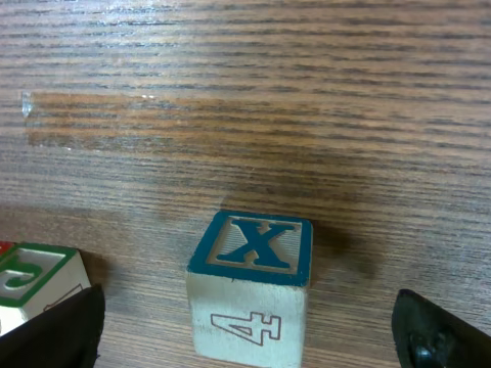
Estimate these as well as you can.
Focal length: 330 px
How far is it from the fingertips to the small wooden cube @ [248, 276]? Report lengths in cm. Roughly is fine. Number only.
2
